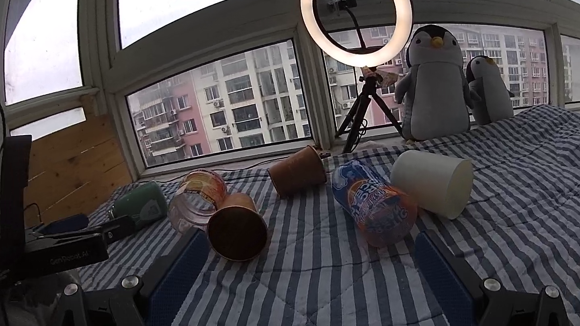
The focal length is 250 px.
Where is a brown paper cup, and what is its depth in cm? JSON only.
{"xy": [301, 170], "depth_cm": 41.2}
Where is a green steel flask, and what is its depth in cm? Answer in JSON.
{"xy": [144, 205], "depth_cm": 39.0}
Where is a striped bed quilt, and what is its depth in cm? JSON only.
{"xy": [330, 315], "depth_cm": 18.6}
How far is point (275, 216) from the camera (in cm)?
36.9
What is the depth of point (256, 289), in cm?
23.1
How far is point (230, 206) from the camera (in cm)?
28.5
